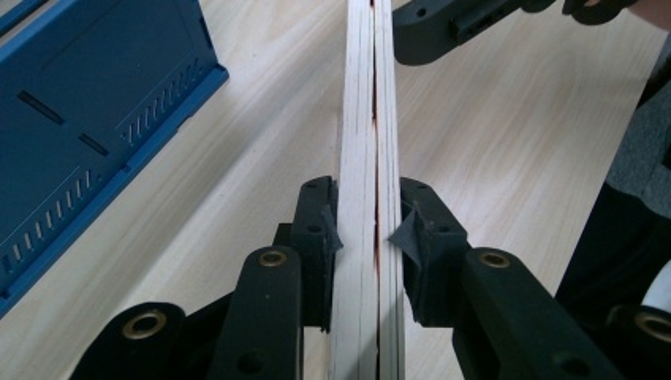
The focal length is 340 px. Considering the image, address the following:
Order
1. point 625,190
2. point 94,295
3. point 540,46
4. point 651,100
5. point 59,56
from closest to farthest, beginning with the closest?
1. point 59,56
2. point 94,295
3. point 540,46
4. point 625,190
5. point 651,100

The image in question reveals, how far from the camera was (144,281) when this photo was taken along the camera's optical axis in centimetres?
18.2

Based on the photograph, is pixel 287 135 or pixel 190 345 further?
pixel 287 135

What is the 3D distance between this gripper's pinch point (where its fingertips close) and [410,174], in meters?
0.11

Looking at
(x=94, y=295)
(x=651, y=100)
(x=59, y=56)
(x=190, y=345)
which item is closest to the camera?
(x=190, y=345)

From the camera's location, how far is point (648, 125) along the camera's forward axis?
3.342ft

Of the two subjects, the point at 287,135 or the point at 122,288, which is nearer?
the point at 122,288

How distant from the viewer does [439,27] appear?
102 millimetres

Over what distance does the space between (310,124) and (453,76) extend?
0.354 feet

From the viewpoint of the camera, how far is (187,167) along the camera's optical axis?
20.2 centimetres

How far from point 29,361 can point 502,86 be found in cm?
32.1

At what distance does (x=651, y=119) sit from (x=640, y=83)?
1.06 metres

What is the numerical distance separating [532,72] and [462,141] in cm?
8.4

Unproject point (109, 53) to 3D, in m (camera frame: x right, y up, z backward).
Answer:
(-0.093, 0.056, -0.141)

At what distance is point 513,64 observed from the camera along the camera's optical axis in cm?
25.0

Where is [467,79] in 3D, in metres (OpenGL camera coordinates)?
(0.095, 0.077, -0.241)

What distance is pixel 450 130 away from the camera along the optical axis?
22.9 cm

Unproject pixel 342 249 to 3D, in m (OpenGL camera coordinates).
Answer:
(0.002, -0.014, -0.080)

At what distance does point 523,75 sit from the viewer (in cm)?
24.8

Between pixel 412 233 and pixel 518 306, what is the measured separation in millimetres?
31

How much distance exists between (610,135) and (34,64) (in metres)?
0.33

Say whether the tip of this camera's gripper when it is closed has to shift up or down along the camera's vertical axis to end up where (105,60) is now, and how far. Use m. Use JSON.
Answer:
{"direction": "up", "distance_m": 0.060}

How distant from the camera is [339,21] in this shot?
242 millimetres

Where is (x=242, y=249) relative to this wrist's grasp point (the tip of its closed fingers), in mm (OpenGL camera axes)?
(-62, -27, -80)

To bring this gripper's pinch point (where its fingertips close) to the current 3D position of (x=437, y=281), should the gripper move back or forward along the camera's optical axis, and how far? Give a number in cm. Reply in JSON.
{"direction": "back", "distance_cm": 3.8}

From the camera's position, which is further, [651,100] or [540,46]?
[651,100]

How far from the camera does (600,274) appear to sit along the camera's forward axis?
0.892 ft
